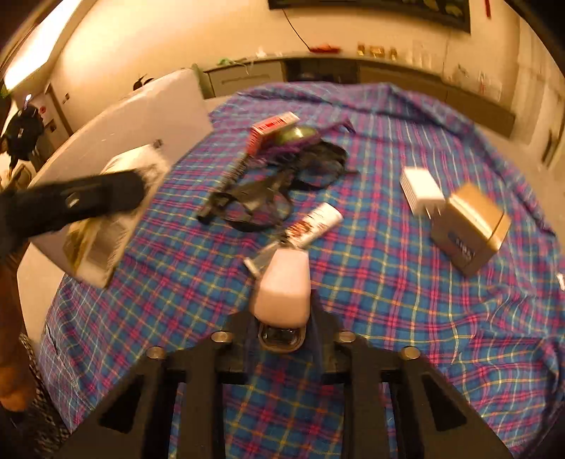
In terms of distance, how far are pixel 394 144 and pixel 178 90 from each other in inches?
11.65

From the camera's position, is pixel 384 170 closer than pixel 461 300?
No

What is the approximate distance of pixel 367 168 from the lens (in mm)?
197

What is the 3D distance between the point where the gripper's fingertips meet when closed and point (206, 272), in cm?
6.5

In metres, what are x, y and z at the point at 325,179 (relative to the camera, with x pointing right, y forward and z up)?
(0.039, 0.189, 0.052)

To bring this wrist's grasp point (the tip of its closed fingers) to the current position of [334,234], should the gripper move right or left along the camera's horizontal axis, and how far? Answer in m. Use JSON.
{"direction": "right", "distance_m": 0.038}

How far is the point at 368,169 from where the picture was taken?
0.640 ft

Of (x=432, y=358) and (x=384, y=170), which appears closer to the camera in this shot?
(x=432, y=358)

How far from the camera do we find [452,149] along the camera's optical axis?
0.608ft

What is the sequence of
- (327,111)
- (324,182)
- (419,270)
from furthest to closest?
(327,111) > (324,182) > (419,270)

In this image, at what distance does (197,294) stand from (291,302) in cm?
8.7

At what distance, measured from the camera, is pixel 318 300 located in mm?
104

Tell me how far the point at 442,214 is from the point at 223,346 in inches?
6.30

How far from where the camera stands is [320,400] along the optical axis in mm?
93

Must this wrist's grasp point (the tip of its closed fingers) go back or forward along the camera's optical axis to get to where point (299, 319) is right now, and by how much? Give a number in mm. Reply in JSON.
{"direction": "back", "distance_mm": 39}

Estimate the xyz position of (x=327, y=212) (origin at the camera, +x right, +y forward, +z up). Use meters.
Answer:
(0.035, 0.164, 0.019)

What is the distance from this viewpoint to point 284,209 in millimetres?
172

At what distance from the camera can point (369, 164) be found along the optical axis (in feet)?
0.656

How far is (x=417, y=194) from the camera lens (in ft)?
0.498

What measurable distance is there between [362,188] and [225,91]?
4.934 feet

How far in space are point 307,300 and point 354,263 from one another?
2.51 inches

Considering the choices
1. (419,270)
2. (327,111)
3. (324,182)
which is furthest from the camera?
(327,111)

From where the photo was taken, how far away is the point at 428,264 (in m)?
0.133

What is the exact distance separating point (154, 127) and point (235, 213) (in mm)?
187

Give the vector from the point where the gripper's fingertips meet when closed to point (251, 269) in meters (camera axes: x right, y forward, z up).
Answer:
(-0.022, 0.016, 0.014)

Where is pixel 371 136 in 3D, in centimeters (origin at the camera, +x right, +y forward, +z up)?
(10.8, 22.6, 12.2)

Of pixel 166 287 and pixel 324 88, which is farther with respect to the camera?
pixel 324 88
